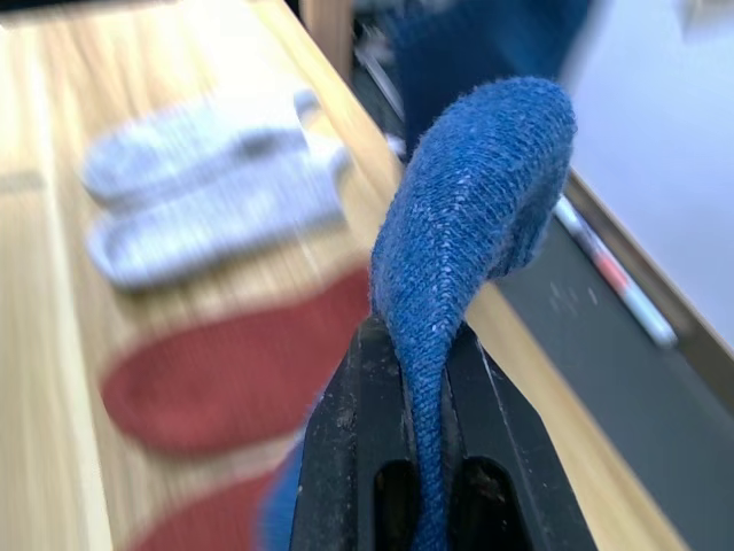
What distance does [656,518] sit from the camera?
8.61 inches

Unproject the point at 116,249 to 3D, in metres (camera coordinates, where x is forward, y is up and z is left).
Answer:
(0.267, 0.014, 0.151)

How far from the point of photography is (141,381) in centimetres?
23.8

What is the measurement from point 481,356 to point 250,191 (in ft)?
0.87

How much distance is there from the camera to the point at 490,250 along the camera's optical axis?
0.08 m

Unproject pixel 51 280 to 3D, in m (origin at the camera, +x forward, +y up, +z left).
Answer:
(0.269, -0.005, 0.192)

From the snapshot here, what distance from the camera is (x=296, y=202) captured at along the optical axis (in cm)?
30.6

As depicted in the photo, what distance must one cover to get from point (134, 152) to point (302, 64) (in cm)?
17.9

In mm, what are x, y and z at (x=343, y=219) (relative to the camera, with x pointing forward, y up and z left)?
(310, 37, 17)

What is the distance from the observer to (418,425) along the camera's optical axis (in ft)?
0.22

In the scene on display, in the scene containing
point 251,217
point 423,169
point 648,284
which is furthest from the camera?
point 648,284

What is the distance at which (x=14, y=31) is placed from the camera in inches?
16.17

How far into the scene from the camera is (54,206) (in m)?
0.30

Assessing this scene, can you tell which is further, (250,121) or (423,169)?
(250,121)

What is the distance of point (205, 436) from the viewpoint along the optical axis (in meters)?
0.22

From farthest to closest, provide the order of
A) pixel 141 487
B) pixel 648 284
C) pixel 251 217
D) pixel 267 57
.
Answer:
1. pixel 648 284
2. pixel 267 57
3. pixel 251 217
4. pixel 141 487

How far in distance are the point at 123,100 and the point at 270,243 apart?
0.659 ft

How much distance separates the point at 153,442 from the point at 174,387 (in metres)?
0.03

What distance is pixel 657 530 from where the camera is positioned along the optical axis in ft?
0.71

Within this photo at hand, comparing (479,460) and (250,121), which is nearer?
(479,460)

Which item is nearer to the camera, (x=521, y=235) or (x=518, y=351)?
(x=521, y=235)

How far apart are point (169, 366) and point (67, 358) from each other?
0.06 meters

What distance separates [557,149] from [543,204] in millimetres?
13
